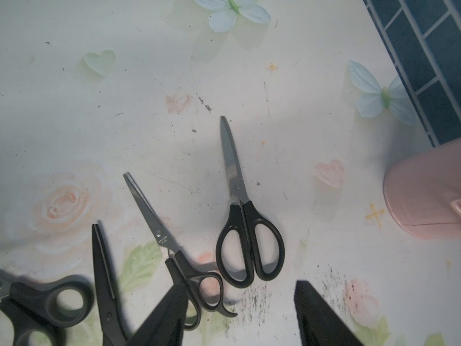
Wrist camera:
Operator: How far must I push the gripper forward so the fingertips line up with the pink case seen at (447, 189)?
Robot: 8.8 centimeters
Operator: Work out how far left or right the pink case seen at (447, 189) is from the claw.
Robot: right by 18.7 centimeters
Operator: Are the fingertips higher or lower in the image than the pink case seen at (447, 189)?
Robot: lower
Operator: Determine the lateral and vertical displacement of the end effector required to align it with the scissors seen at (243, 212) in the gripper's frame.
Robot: right by 0.8 centimeters and down by 3.3 centimeters
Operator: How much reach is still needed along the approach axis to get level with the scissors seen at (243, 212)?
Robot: 10.5 centimeters
